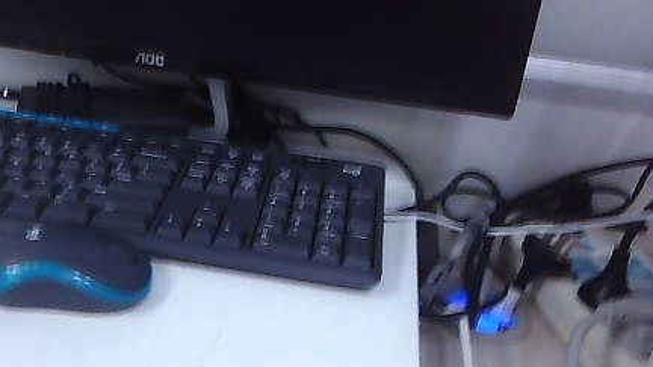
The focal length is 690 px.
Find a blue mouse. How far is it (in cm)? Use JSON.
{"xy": [67, 268], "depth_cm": 37.8}
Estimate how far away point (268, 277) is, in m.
0.434
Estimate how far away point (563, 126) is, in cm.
59.3
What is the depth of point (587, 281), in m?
0.482
